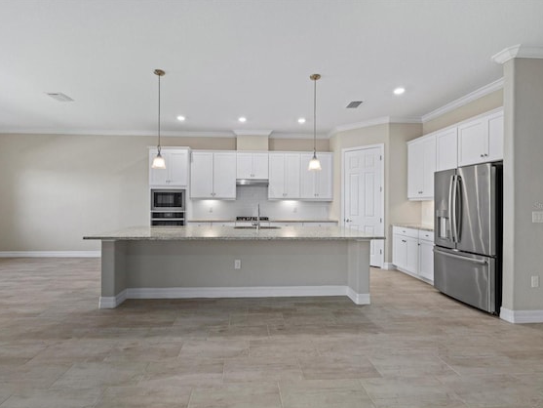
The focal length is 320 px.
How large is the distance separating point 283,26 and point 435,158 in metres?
3.41

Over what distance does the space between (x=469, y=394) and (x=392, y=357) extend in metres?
0.57

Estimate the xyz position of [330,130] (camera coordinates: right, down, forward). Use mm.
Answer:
(1250, -1558, 6924)

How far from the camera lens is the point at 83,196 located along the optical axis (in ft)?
22.6

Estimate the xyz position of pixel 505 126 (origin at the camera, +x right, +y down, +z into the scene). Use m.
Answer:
(2.49, -0.83, 3.57)

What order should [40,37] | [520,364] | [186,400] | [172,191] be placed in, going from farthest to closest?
[172,191]
[40,37]
[520,364]
[186,400]

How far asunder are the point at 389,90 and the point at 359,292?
276 cm

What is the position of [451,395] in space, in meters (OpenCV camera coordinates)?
(1.15, 1.22, 2.11)

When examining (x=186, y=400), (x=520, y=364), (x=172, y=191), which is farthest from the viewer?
(x=172, y=191)

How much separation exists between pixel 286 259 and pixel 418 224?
121 inches

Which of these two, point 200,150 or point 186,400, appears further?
point 200,150

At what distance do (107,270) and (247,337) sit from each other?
189 centimetres

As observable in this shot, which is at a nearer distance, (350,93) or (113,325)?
(113,325)

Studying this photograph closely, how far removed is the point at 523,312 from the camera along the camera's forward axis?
3.45m

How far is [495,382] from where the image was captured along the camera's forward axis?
2.29 metres

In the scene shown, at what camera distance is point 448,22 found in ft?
9.49

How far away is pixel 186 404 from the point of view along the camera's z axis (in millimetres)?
1948

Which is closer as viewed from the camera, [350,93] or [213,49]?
[213,49]

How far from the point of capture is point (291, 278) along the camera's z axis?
426 centimetres

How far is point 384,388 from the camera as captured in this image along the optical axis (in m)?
2.17

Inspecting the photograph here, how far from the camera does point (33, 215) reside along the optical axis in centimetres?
678

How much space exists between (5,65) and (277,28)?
3208 millimetres

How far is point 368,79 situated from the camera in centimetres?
417
